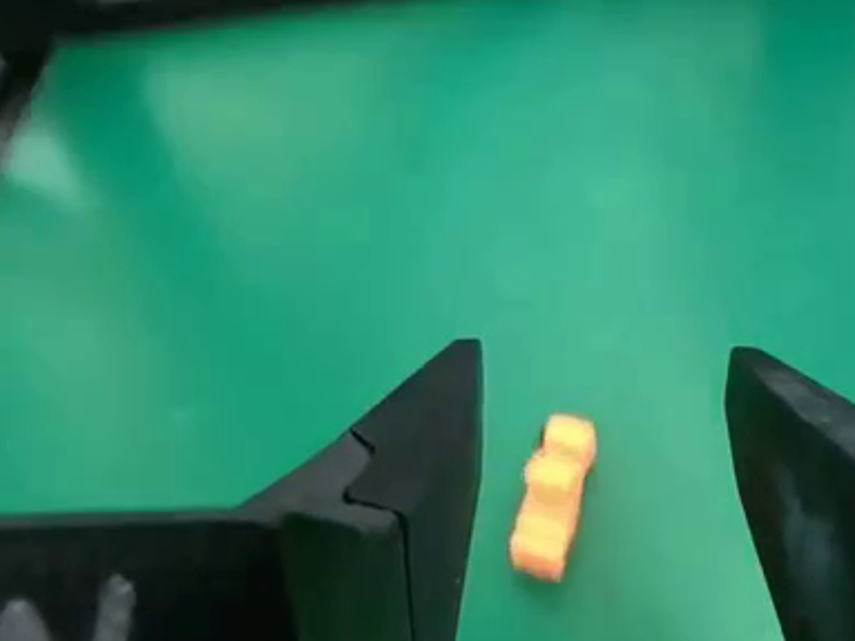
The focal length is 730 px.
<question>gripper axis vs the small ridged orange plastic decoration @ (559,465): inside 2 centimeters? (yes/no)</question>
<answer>no</answer>
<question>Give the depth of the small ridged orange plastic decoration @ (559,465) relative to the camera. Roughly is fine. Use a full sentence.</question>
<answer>The distance from the camera to the small ridged orange plastic decoration @ (559,465) comes out to 16 centimeters.</answer>
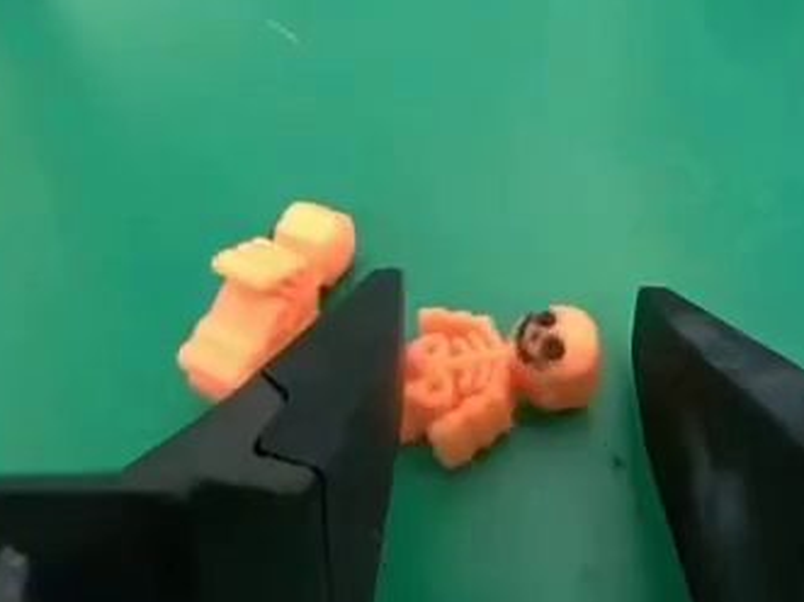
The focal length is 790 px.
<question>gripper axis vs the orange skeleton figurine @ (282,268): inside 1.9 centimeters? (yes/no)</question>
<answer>no</answer>
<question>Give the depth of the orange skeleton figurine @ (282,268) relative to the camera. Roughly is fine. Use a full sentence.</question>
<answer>The distance from the camera to the orange skeleton figurine @ (282,268) comes out to 11 centimeters.</answer>
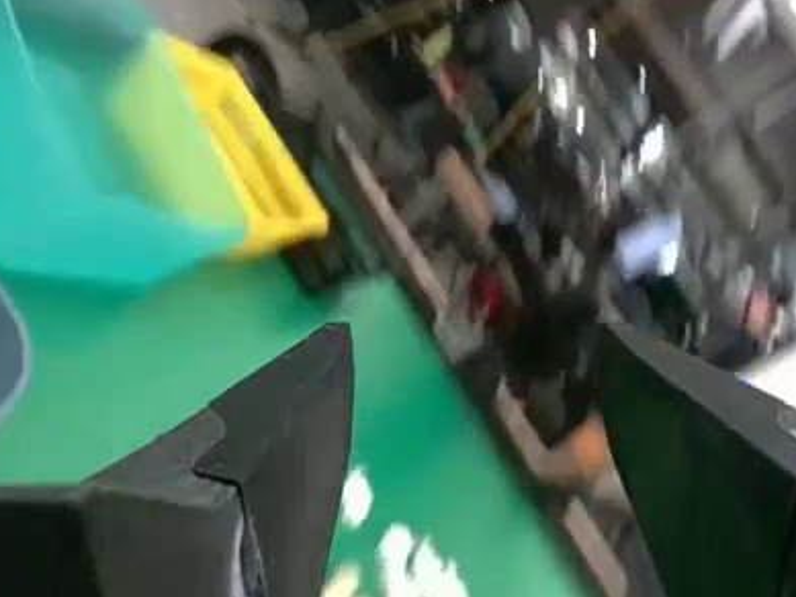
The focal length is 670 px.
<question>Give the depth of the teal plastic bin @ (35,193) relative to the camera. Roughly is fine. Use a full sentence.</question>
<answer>The distance from the camera to the teal plastic bin @ (35,193) comes out to 27 centimeters.</answer>
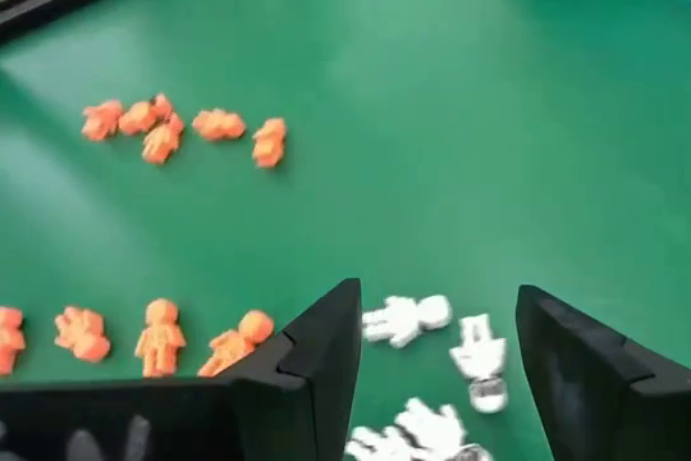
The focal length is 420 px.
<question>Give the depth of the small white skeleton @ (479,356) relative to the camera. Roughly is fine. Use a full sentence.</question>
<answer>The distance from the camera to the small white skeleton @ (479,356) comes out to 15 centimeters.</answer>
